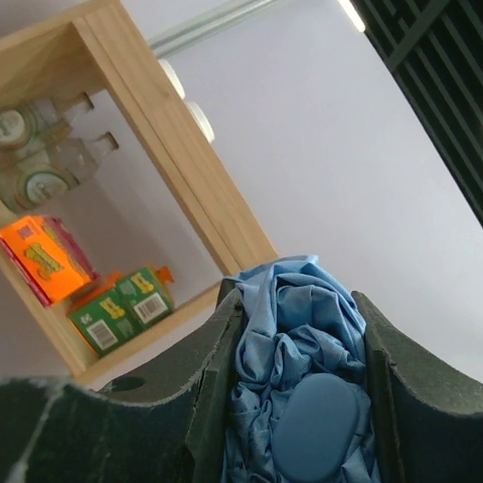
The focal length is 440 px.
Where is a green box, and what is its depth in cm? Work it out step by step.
Location: (103, 319)
Edge pixels: (84, 336), (127, 308)
Size in pixels = sqrt((127 - 84)^2 + (336 - 308)^2) = 51 px
Real size: about 6.4 cm
Depth = focal length * real size / size in pixels = 440 * 6.4 / 51 = 55.2 cm
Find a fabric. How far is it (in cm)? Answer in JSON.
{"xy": [304, 334], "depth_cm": 10.7}
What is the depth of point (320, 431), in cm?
9.2
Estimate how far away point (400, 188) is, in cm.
87.8
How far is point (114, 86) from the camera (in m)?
0.528
